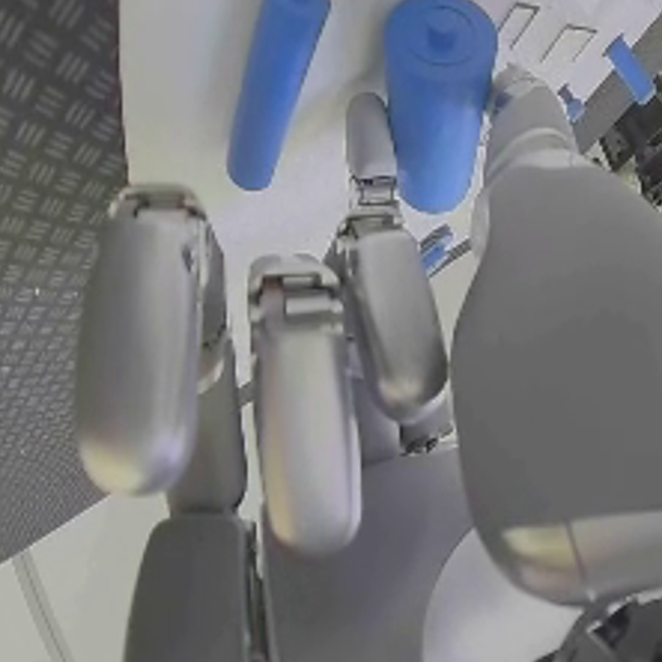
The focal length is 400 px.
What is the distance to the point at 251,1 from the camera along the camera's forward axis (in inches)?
3.10

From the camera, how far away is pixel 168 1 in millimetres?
70

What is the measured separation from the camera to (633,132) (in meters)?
1.28

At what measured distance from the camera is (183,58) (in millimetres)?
83

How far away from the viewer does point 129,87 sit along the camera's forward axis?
83 mm

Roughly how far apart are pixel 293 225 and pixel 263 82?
9.9 centimetres

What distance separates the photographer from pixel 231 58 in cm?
9.0

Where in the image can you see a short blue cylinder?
(439,93)

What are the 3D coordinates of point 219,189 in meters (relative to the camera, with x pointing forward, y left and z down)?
(0.131, 0.038, -0.035)

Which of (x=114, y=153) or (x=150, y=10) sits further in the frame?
(x=114, y=153)

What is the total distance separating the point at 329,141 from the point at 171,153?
0.195 feet

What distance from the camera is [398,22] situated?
9.5cm

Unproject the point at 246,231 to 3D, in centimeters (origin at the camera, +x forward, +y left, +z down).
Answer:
(16.3, 3.5, -3.1)

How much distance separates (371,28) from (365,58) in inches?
0.40

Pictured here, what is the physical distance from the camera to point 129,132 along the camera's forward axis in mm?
93
